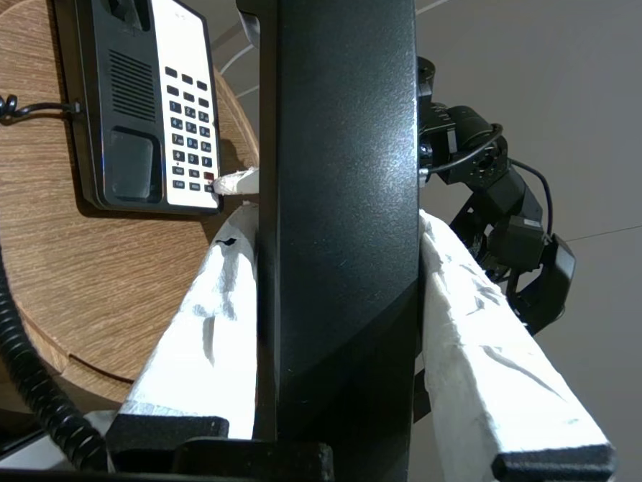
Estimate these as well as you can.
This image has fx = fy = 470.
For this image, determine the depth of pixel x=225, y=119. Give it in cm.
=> Close to 58.2 cm.
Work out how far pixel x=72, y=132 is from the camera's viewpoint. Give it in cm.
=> The depth is 36.8 cm.
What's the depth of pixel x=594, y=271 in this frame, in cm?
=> 87.8 cm or so.
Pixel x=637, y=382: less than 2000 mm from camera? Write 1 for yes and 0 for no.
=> 1
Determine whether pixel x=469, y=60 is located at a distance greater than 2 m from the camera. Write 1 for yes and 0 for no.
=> 0
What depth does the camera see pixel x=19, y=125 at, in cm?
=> The camera is 32.9 cm from pixel x=19, y=125.
